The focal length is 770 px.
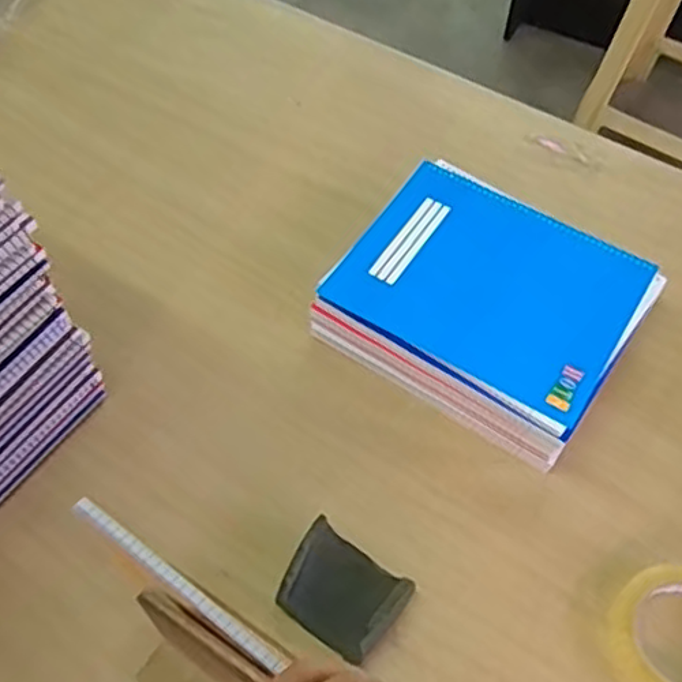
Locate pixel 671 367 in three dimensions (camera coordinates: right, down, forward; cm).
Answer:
(31.4, 2.5, 72.9)

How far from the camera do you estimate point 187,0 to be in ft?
3.475

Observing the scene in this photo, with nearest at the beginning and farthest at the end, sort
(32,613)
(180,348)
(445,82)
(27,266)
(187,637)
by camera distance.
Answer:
1. (187,637)
2. (27,266)
3. (32,613)
4. (180,348)
5. (445,82)

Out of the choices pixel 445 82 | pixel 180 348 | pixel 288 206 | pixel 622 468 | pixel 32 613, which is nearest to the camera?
pixel 32 613

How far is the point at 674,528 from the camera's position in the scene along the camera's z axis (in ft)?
2.094

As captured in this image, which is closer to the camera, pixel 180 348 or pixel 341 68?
pixel 180 348

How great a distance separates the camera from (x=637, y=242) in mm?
829

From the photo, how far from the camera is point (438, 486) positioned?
2.154 feet

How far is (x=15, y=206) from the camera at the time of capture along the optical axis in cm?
51.2

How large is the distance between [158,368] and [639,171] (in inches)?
22.56

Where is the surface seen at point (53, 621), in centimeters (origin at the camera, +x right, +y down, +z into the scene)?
(-22.1, 21.6, 59.5)

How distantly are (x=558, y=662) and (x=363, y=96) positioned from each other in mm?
691

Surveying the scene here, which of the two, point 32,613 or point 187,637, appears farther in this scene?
point 32,613

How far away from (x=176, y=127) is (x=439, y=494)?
20.97 inches

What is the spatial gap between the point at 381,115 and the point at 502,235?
291 mm

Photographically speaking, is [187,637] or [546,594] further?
[546,594]

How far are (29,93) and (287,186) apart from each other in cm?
34.5

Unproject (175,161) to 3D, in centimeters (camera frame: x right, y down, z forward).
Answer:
(-18.8, -20.3, 87.7)

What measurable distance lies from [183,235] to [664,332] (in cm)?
50.2

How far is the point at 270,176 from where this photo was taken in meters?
0.859

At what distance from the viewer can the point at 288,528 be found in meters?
0.623

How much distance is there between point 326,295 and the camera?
27.97 inches

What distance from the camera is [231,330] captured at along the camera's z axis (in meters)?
0.762
